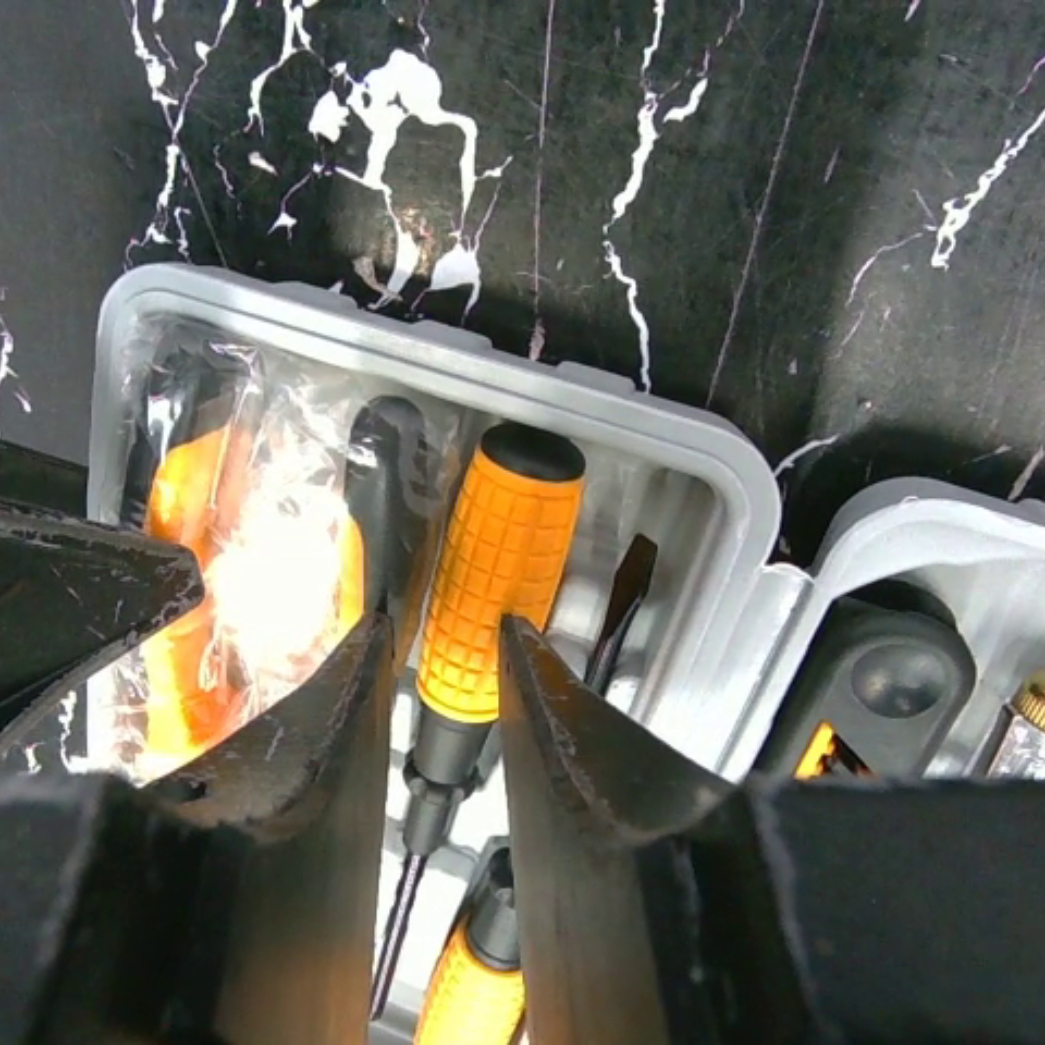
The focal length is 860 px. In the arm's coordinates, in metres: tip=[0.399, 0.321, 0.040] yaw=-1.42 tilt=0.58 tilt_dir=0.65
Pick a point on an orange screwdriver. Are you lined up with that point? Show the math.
Orange screwdriver: pixel (508, 538)
Where the gripper would land: (455, 630)
Offset right in the image: about 0.010 m
Offset up in the image: about 0.019 m
Image right, in the arm's axes = (cos(yaw), sin(yaw)) = (cos(-1.42), sin(-1.42)) = (0.150, -0.989)
Image up, in the arm's axes = (-sin(yaw), cos(yaw)) = (0.989, 0.150)
Move = offset right * image right + offset up * image up = 0.010 * (0.150, -0.989) + 0.019 * (0.989, 0.150) = (0.020, -0.007) m
New position = tip + move = (0.399, 0.321) + (0.020, -0.007) = (0.419, 0.314) m
Length of the move = sqrt(0.020^2 + (-0.007)^2) = 0.021 m
Lined up (within 0.02 m)? 0.021 >= 0.02, so no
